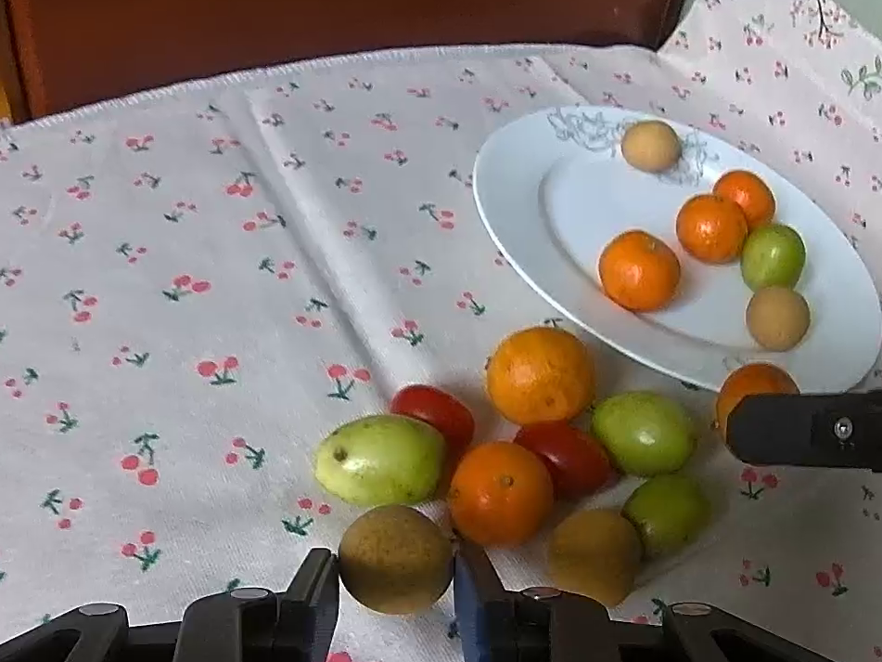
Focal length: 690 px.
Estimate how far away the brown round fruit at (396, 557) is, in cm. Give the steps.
Physical size ≈ 2.4 cm
Endpoints: (396, 506), (396, 615)
Apparent size = 615 − 506 = 109 px
Distance from the camera = focal length × physical size ÷ apparent size = 690 × 2.4 ÷ 109 = 15.2 cm
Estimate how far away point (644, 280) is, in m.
0.247
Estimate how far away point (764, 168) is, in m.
0.340
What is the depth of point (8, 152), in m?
0.295
